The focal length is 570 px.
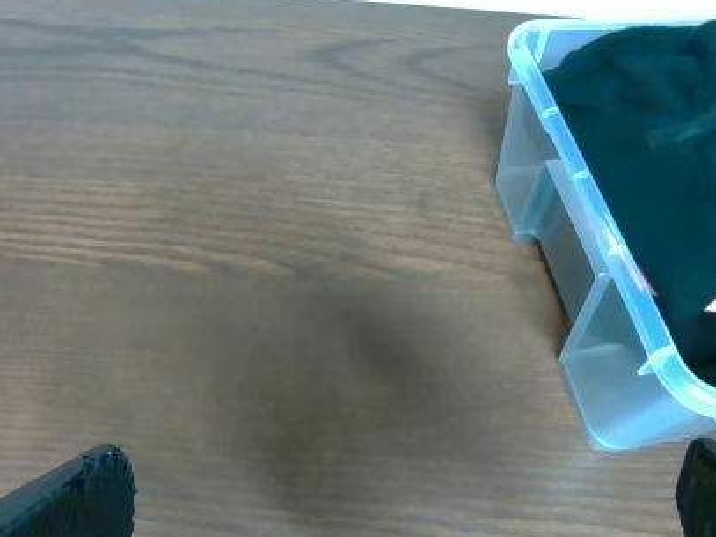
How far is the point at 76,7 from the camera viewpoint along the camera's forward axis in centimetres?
57.9

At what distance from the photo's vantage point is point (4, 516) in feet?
0.240

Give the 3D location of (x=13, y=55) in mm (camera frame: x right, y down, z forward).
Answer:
(-311, -193, 535)

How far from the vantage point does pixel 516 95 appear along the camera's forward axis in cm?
38.6

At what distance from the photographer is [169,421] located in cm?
35.7

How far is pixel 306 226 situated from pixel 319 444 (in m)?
0.167

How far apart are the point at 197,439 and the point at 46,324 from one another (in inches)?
5.22

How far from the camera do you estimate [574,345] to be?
0.359m

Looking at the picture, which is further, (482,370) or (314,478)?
(482,370)

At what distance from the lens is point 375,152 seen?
19.22 inches

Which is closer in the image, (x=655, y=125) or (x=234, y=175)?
(x=655, y=125)

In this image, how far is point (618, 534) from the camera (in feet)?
1.075

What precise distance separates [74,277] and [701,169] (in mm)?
406

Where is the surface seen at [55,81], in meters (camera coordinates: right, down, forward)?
(-0.265, -0.164, 0.518)

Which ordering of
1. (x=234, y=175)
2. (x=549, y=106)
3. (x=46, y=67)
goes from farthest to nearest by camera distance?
(x=46, y=67) → (x=234, y=175) → (x=549, y=106)

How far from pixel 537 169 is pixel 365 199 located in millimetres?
140

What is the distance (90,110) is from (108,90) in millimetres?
27

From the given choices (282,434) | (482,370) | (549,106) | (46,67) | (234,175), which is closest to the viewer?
(549,106)

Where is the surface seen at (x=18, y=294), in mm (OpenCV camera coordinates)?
(-230, 18, 400)

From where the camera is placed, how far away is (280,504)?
1.091 feet

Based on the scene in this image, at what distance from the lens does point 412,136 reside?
0.500 metres

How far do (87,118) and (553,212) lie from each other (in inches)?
15.29

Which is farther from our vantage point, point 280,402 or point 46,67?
point 46,67
